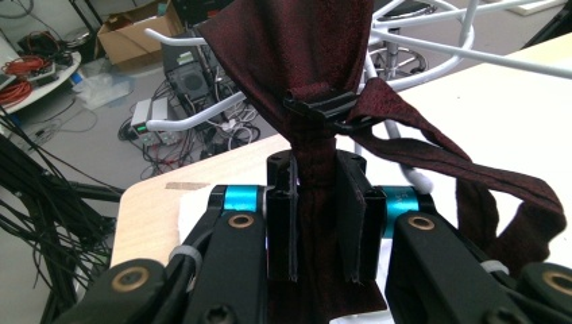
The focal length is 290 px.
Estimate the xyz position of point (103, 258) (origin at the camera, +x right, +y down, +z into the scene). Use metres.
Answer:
(-0.654, 0.344, 1.039)

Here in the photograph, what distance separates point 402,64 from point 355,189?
1.551m

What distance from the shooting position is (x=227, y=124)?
1.468 m

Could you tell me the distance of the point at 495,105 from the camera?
37.2 cm

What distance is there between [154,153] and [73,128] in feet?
2.488

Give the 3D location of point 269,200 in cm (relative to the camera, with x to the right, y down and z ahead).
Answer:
(-0.5, 1.1, 8.1)

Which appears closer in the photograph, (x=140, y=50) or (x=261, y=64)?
(x=261, y=64)

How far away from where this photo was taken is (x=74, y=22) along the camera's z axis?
2.399 meters

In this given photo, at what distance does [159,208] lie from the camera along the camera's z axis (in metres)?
0.391

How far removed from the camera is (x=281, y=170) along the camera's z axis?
0.091 m

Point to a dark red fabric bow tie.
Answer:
(317,87)

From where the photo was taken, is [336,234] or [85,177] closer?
[336,234]

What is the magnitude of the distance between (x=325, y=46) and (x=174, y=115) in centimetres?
156.1

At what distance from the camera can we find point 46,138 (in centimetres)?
182.8

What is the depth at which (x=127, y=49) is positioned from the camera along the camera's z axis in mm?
2104

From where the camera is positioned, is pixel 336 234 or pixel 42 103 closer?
pixel 336 234

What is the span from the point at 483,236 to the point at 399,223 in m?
0.044

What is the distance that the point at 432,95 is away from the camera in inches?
16.17
